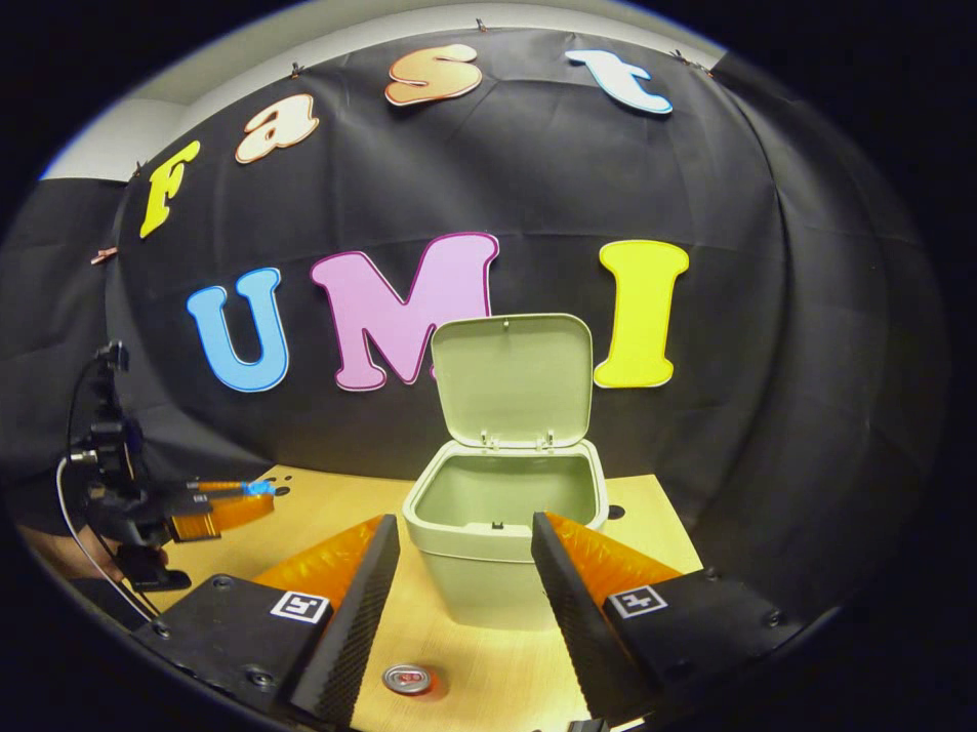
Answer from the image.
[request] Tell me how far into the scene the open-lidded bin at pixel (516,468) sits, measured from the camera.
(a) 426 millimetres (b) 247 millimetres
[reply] a
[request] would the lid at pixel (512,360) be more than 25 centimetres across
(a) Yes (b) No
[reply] b
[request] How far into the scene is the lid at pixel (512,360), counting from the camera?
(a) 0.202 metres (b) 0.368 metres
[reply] b
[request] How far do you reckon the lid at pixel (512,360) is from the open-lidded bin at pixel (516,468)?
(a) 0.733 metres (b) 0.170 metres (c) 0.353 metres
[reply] b
